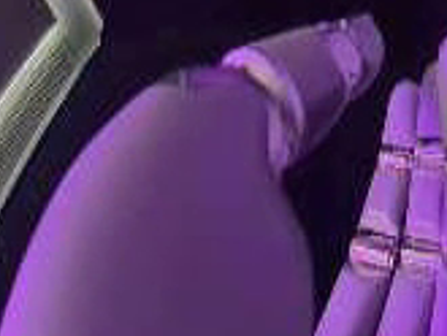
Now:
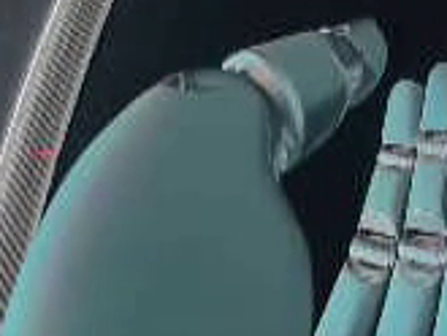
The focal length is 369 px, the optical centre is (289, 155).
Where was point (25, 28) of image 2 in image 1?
out of view
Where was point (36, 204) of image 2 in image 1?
out of view
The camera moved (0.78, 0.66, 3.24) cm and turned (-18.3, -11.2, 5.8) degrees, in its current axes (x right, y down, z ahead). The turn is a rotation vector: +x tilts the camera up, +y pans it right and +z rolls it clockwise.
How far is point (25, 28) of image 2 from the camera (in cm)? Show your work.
In image 1: out of view, so can't triangulate
Estimated depth ~ 119.3 cm
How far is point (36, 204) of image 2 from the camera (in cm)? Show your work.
In image 1: out of view, so can't triangulate
Estimated depth ~ 117.9 cm
